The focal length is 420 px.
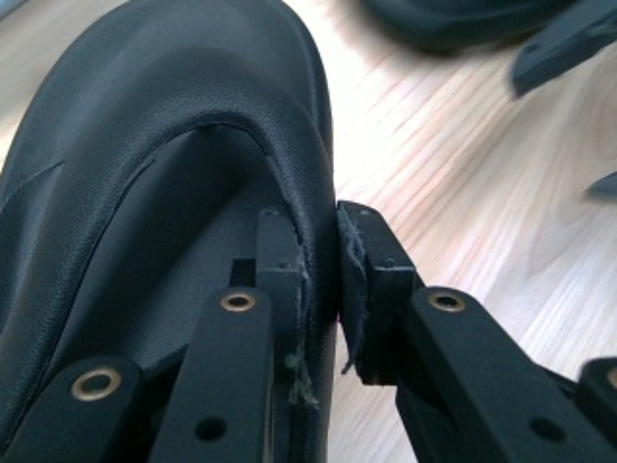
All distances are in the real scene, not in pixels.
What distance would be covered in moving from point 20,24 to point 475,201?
221 millimetres

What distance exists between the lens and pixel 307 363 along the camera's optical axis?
9.0 centimetres

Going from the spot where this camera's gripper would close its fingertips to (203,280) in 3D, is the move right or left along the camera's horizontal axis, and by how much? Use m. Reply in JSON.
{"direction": "left", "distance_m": 0.032}

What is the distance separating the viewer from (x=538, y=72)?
0.494ft

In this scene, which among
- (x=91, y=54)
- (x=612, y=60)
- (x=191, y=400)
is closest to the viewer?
(x=191, y=400)

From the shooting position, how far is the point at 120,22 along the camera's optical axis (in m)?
0.163

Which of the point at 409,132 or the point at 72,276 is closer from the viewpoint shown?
the point at 72,276

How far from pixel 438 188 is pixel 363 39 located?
83 millimetres

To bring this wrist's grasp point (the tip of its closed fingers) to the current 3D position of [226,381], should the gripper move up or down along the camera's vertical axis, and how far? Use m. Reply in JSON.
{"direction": "down", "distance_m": 0.018}

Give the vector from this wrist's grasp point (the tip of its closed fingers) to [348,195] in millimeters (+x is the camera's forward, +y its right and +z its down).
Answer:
(74, 16, -18)

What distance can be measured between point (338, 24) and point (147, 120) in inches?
5.86

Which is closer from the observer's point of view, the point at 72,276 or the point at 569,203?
the point at 72,276

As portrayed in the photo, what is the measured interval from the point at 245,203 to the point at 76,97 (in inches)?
3.43

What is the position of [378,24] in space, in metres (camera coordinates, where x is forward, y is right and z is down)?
(0.214, 0.035, -0.105)

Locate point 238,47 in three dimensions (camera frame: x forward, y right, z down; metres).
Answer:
(0.160, -0.028, -0.071)

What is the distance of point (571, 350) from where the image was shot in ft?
0.613

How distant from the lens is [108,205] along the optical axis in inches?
3.54

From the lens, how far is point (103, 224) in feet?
0.293

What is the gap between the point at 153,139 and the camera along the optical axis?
0.094 metres

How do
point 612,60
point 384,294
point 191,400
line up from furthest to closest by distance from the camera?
point 612,60 → point 384,294 → point 191,400

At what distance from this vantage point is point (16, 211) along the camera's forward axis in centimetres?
14.3

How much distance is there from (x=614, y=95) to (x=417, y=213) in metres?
0.133

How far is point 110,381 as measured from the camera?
0.190 feet

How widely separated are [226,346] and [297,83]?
0.387 feet

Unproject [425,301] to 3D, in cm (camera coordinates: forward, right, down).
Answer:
(7.5, 2.0, 1.2)

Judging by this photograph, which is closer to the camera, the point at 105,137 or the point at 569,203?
the point at 105,137

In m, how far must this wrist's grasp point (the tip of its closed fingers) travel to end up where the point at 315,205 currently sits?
0.017
